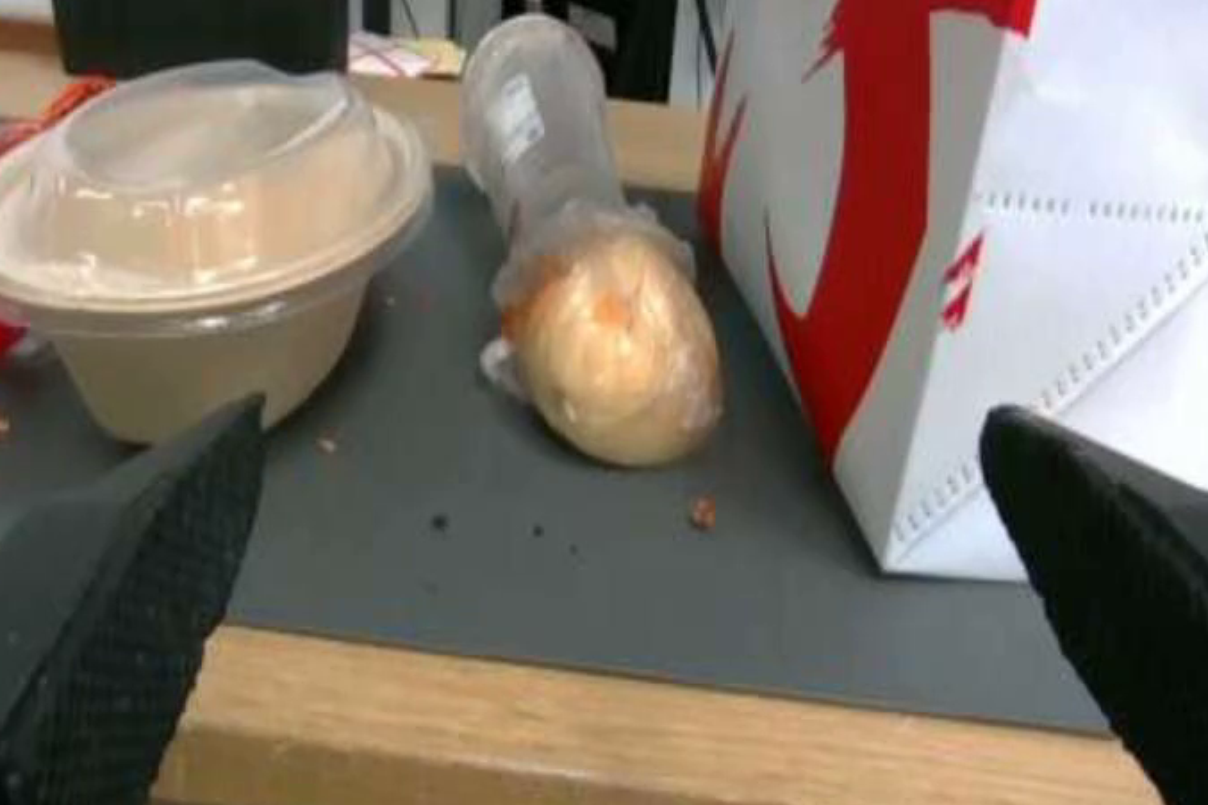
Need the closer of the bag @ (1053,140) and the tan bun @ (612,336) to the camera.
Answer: The bag
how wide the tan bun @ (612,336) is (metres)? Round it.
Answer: 0.07 m
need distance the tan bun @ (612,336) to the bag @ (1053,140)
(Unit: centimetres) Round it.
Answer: 15 cm
